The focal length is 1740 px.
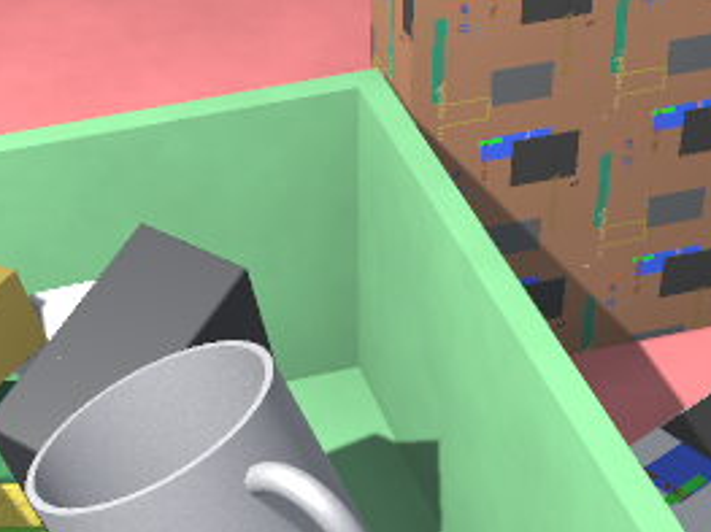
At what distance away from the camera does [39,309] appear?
28.99 inches

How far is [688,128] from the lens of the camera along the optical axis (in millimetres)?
854

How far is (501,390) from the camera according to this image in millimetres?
689

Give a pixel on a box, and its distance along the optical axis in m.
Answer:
(617, 6), 0.801 m

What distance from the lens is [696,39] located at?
82.4 centimetres

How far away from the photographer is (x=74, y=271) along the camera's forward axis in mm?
816

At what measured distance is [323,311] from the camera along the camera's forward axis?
0.878 metres
